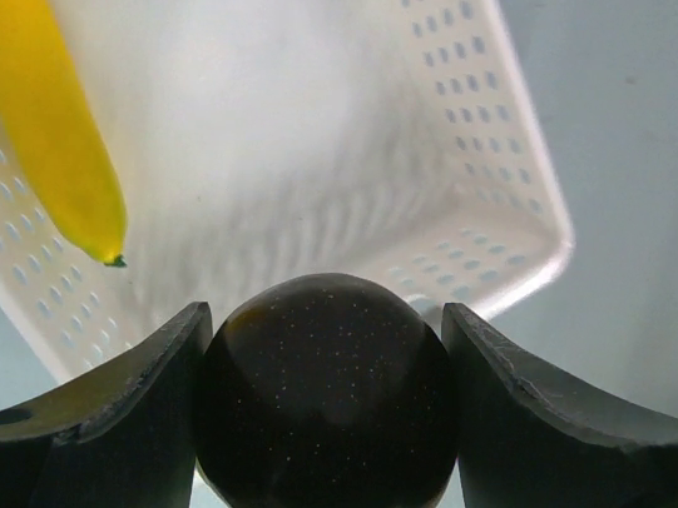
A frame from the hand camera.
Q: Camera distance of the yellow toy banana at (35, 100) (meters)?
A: 0.210
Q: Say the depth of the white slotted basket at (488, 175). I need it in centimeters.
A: 26.8
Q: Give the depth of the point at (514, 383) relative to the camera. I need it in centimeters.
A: 9.1
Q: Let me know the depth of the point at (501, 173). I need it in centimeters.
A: 25.5
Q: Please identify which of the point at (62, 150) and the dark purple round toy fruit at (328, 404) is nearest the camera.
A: dark purple round toy fruit at (328, 404)
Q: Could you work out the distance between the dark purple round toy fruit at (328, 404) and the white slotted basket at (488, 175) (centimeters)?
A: 19.0
